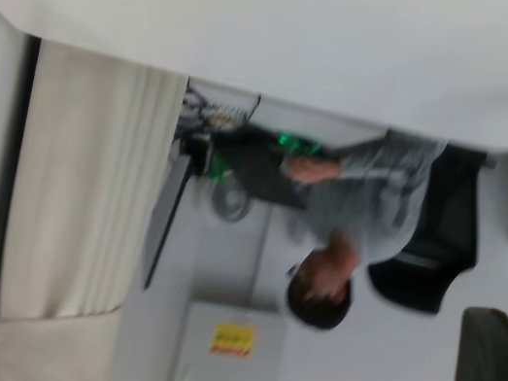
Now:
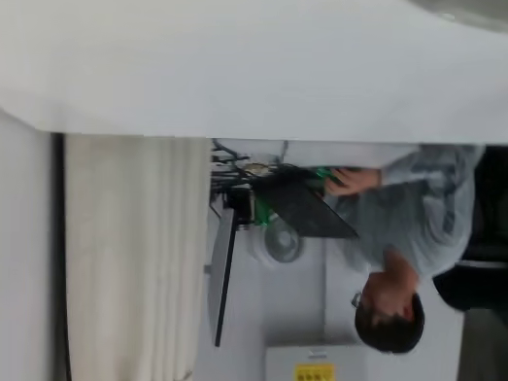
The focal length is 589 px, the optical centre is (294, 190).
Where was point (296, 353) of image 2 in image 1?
[220, 311]
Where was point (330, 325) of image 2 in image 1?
[258, 291]
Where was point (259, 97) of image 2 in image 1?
[253, 46]
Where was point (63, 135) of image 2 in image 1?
[40, 41]
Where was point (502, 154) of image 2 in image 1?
[459, 158]
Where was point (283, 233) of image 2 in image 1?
[231, 192]
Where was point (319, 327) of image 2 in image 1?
[247, 291]
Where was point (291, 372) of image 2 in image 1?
[212, 330]
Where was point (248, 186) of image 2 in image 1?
[208, 137]
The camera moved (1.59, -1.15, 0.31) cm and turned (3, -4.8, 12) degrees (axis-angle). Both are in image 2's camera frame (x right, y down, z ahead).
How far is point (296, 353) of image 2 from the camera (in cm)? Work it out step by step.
In image 1: (220, 311)
Lens distortion: small
Without the rotation = (220, 311) rotated by (-3, 4.8, -12) degrees = (299, 350)
Shift in x = 299 - 296 = 3 px, too small to triangulate
Depth by eye: about 338.4 cm
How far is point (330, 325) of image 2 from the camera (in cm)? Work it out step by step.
In image 1: (258, 291)
Lens distortion: small
Without the rotation = (258, 291) rotated by (-3, 4.8, -12) degrees = (332, 323)
Shift in x = 332 - 330 = 2 px, too small to triangulate
Depth by eye: about 342.1 cm
